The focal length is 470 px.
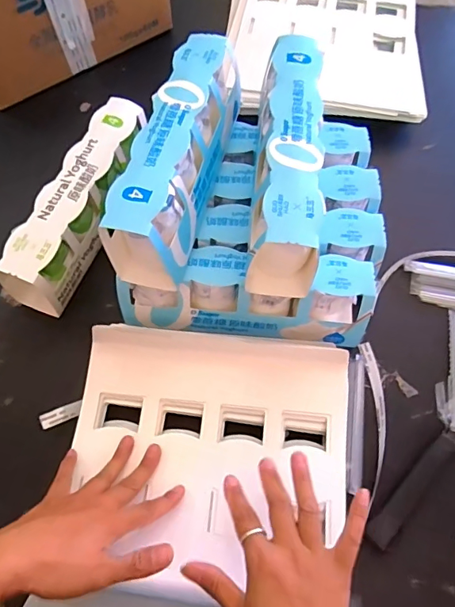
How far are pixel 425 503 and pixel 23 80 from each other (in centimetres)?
77.6

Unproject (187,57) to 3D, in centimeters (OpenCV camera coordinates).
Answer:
(-4.2, -26.1, 49.6)

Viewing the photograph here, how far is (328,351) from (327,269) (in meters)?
0.09

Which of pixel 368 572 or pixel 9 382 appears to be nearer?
pixel 368 572

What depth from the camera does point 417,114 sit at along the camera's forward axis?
67.3 centimetres

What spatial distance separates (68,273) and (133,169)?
0.598 feet

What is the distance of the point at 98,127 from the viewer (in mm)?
574

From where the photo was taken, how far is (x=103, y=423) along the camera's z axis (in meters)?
0.50

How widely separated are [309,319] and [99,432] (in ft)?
0.82

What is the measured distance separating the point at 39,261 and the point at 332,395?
0.34 m

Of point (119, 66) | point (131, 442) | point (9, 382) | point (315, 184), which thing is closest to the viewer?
point (315, 184)

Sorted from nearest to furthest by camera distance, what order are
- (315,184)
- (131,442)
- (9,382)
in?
(315,184) → (131,442) → (9,382)

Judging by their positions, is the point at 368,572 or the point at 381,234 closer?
the point at 368,572

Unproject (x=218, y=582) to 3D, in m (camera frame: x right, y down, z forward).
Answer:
(-0.007, 0.207, 0.347)

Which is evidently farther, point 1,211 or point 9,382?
point 1,211

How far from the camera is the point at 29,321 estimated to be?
0.57 meters

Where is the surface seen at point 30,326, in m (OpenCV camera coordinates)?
(-0.240, 0.028, 0.571)

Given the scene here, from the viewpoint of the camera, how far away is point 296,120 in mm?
453

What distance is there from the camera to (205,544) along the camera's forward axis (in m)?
0.43

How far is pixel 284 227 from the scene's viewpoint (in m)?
0.40

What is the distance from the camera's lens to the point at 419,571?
0.45 metres

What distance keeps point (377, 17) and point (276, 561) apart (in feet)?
2.57

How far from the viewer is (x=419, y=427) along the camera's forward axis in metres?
0.51
